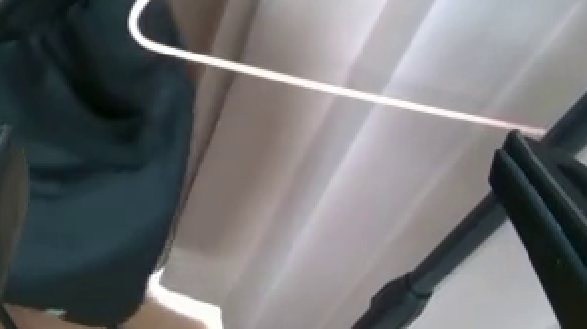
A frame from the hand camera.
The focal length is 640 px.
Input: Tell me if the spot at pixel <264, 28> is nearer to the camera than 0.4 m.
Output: no
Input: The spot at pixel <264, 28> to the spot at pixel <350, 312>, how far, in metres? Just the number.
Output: 0.456
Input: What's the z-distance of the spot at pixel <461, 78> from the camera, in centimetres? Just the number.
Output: 72.4
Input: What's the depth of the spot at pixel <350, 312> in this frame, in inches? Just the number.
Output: 40.1
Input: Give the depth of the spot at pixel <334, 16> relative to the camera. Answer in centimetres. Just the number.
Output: 81.2
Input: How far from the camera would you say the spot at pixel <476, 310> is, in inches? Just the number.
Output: 32.5
